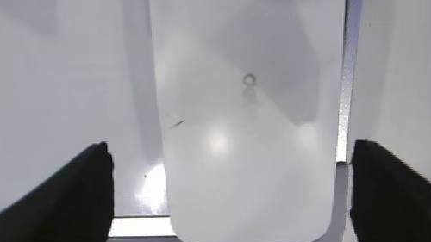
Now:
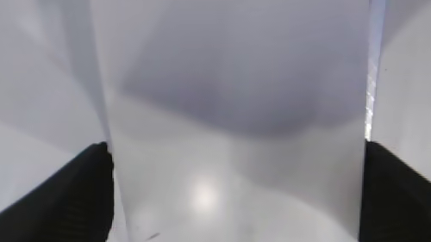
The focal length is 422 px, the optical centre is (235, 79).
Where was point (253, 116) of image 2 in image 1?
[259, 30]
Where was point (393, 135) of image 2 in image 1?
[376, 84]
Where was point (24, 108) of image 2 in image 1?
[82, 37]
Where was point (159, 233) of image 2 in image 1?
[183, 124]
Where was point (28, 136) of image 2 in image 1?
[83, 61]
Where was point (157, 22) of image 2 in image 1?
out of view
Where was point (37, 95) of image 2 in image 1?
[93, 27]
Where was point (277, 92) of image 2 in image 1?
[277, 12]
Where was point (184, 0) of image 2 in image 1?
out of view
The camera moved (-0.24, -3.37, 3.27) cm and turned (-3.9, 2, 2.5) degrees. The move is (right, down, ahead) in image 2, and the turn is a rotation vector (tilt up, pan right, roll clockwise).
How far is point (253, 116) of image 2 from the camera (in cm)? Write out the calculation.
Match in image 1: (259, 30)
Lens distortion: small
Without the rotation = (259, 30) rotated by (3.9, -2, -2.5) degrees = (242, 0)
Disparity in y = 0 - 116 = -116 px
Pixels from centre = 0 - 79 = -79 px
Depth = (focal length * move down - pixels from centre * move ahead) / disparity = (422 * (-3.37) - (-79) * 3.27) / (-116) = (-1422.14 - (-258.33)) / (-116) = -1163.81 / (-116) = 10.0 cm
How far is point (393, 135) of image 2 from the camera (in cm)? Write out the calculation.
Match in image 1: (376, 84)
Lens distortion: small
Without the rotation = (376, 84) rotated by (3.9, -2, -2.5) degrees = (360, 50)
Disparity in y = 50 - 135 = -85 px
Pixels from centre = 50 - 79 = -29 px
Depth = (focal length * move down - pixels from centre * move ahead) / disparity = (422 * (-3.37) - (-29) * 3.27) / (-85) = (-1422.14 - (-94.83)) / (-85) = -1327.31 / (-85) = 15.6 cm
